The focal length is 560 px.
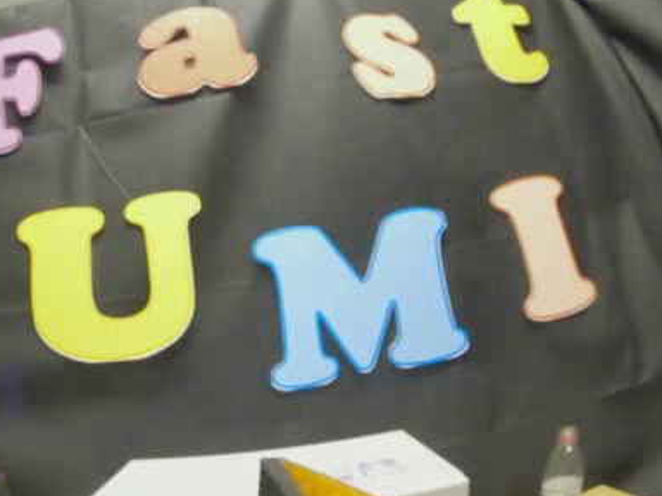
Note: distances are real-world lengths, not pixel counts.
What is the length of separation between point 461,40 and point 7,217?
115.7 cm

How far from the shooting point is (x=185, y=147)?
41.98 inches

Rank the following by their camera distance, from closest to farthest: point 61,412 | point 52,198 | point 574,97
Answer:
1. point 61,412
2. point 52,198
3. point 574,97

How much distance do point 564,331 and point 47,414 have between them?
3.328ft

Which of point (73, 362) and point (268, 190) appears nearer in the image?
point (73, 362)

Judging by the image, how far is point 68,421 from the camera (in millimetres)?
844

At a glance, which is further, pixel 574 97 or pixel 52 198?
pixel 574 97

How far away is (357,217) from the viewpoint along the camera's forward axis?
1.072 meters

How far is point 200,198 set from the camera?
1.035 meters

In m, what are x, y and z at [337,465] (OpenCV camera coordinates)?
(0.029, 0.319, 0.679)

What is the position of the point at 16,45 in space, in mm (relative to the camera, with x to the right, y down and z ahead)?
(-726, -571, 1088)

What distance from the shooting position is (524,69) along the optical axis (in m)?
1.271

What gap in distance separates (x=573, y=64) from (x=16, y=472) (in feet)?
5.408

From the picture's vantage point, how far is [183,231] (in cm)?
100.0

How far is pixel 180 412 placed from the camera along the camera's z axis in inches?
35.53

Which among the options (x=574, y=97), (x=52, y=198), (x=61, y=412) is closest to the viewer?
(x=61, y=412)

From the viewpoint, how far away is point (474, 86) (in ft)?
4.023

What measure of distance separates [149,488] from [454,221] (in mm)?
784

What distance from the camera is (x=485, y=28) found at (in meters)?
1.294

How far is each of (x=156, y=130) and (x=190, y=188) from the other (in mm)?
172

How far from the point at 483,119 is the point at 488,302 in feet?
1.487

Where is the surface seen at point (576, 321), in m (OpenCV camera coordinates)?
(0.535, 0.171, 1.078)

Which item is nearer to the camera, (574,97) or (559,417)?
(559,417)
